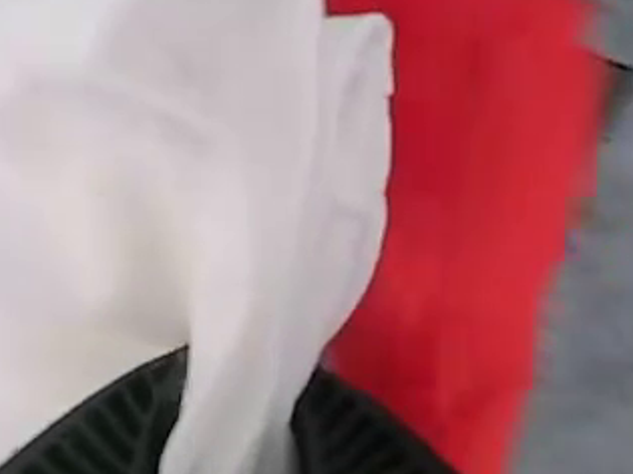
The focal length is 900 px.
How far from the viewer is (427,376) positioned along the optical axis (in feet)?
0.53

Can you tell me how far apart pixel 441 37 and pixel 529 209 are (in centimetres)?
3.5

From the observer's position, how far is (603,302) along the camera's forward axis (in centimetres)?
21.3

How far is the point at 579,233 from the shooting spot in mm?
211

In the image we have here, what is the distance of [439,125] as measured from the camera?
0.530ft

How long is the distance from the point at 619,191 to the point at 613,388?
46mm

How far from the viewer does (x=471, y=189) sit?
161 mm

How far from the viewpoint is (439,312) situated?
16.1 cm

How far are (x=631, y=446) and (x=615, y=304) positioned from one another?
0.03 meters

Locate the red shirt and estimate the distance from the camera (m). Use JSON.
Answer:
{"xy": [477, 149], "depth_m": 0.161}

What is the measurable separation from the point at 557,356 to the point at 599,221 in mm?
33

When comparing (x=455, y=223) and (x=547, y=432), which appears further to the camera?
(x=547, y=432)

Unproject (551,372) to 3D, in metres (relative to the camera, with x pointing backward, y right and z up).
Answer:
(-0.214, 0.055, -0.032)

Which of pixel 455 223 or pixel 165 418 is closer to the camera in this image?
pixel 165 418

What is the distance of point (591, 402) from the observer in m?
0.21

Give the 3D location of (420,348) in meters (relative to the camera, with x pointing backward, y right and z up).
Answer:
(-0.161, 0.018, -0.020)

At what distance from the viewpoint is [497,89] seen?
161mm
